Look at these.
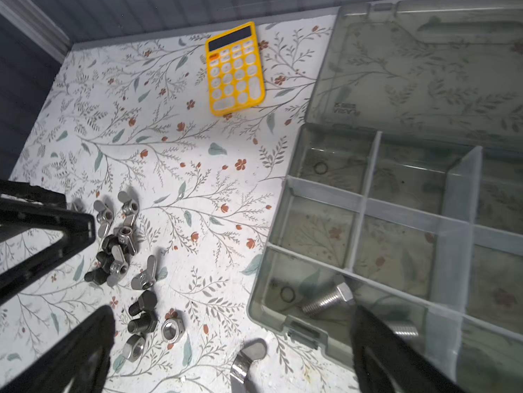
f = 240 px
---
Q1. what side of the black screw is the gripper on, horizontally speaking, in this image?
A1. right

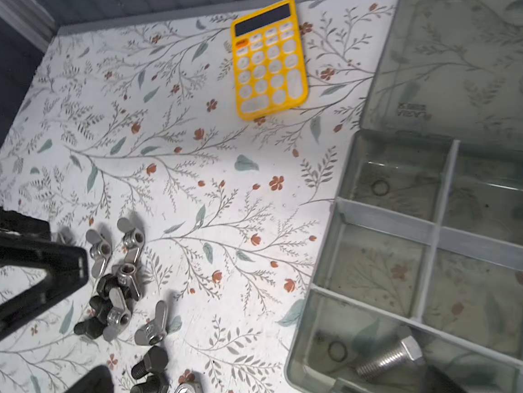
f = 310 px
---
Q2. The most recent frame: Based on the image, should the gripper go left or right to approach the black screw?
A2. left

